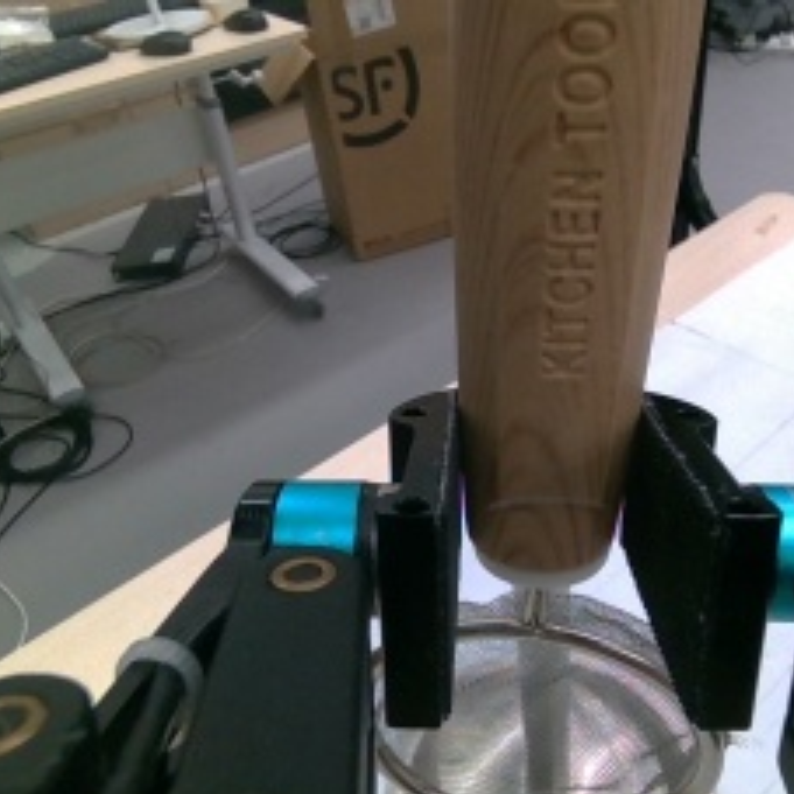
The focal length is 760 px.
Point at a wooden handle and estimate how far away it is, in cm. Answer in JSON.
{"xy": [571, 68], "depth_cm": 7.6}
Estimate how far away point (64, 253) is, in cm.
221.9
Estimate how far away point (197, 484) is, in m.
1.461
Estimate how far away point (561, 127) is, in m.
0.079
